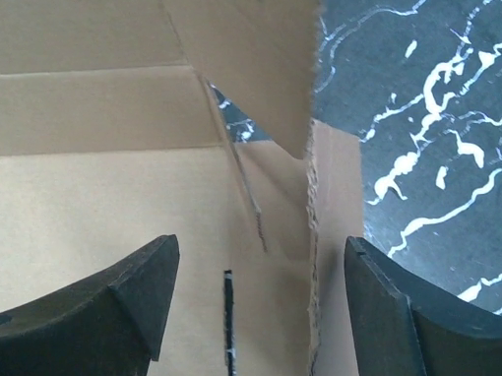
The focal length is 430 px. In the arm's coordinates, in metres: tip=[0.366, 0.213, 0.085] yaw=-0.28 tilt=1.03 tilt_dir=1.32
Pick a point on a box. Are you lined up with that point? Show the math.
Box: at (48, 152)
Spot straight below the gripper: (267, 250)
Error right in the picture ≈ -0.109 m
Error up in the picture ≈ 0.049 m
Picture right, in the arm's axes = (cos(yaw), sin(yaw)) = (cos(-0.28), sin(-0.28)) = (0.961, -0.276)
Picture up, in the arm's axes = (-sin(yaw), cos(yaw)) = (0.276, 0.961)
Move = error right × picture right + error up × picture up = -0.109 × (0.961, -0.276) + 0.049 × (0.276, 0.961) = (-0.091, 0.077) m
New position = tip + move = (0.366, 0.213) + (-0.091, 0.077) = (0.275, 0.290) m
Distance to move = √((-0.091)² + 0.077²) = 0.119 m
Lined up (within 0.02 m)? 0.119 ≥ 0.02, so no
